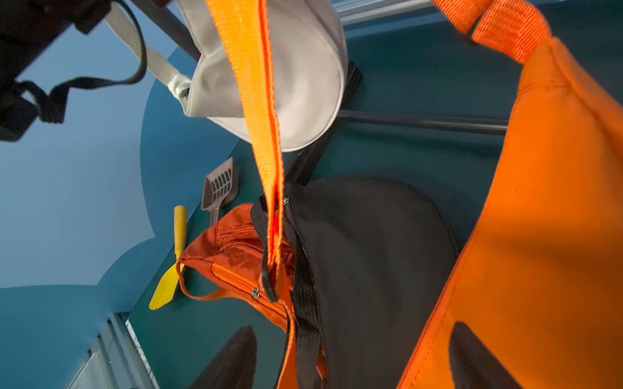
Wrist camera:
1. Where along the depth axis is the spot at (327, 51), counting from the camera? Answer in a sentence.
From the viewpoint of this photo, the spot at (327, 51) is 9.6 inches away.
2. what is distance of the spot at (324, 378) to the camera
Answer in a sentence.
Relative to the camera, the spot at (324, 378) sits at a depth of 12.2 inches.
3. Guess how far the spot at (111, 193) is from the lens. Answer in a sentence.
The camera is separated from the spot at (111, 193) by 25.4 inches.
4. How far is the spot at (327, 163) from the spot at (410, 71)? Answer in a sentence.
Going straight from the spot at (327, 163) to the spot at (410, 71) covers 8.3 inches.
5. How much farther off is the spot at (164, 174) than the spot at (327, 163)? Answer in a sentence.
In this image, the spot at (164, 174) is behind the spot at (327, 163) by roughly 8.2 inches.
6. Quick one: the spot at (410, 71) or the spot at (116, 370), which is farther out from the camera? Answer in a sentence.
Of the spot at (116, 370) and the spot at (410, 71), the more distant from the viewpoint is the spot at (116, 370).
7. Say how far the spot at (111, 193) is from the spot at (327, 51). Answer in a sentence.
Between the spot at (111, 193) and the spot at (327, 51), the distance is 23.6 inches.
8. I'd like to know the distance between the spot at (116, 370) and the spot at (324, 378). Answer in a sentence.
A string stretched from the spot at (116, 370) to the spot at (324, 378) would measure 19.1 inches.
